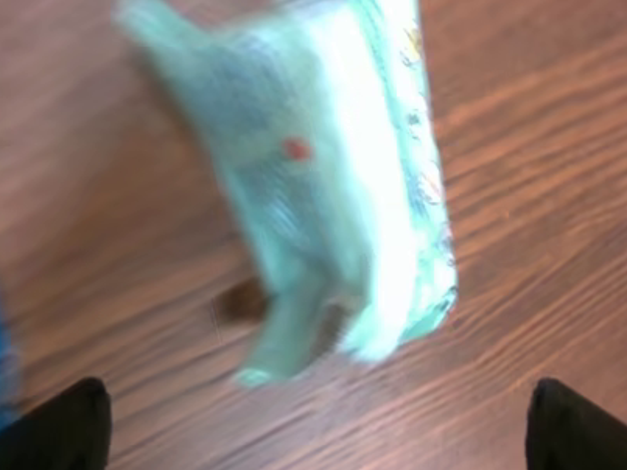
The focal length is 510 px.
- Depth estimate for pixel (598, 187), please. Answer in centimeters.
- approximately 19.6 centimeters
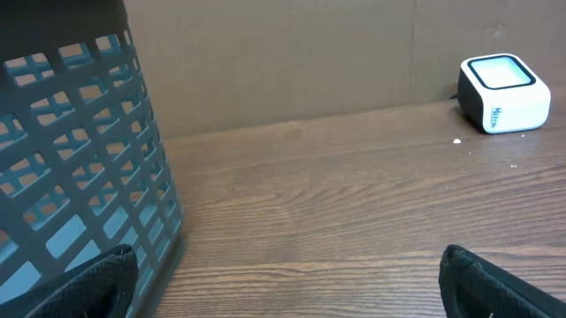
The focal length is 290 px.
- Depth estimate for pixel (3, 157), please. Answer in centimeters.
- approximately 14.4 centimeters
